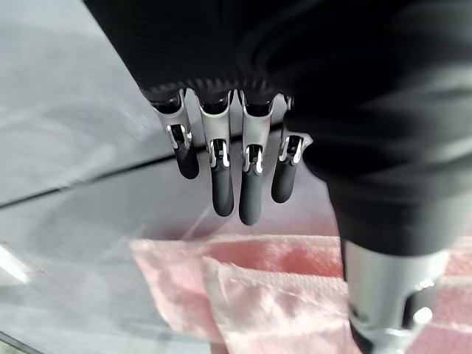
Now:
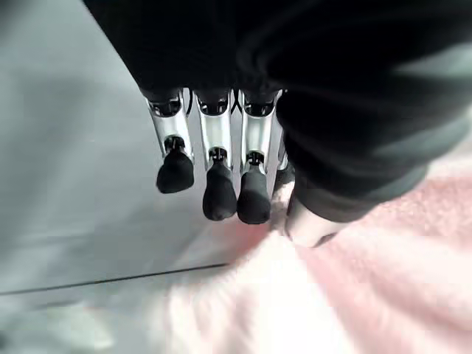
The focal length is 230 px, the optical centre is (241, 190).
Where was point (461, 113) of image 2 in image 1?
moved
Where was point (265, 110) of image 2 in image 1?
on the gripper
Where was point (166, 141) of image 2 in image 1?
moved
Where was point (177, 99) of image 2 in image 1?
on the gripper
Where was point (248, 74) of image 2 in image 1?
on the gripper
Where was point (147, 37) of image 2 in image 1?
on the gripper
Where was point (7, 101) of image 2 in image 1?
out of view
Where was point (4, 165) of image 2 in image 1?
out of view
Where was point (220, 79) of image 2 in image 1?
on the gripper
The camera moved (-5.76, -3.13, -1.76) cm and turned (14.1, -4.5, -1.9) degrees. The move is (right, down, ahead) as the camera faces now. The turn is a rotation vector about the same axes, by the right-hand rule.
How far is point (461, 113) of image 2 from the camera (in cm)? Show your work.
Same point in image 1: it moved, so can't triangulate
Depth ≈ 4.5 cm
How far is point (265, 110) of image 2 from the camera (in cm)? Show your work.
Same point in image 1: it moves with the camera, so can't triangulate
Depth ≈ 11.9 cm
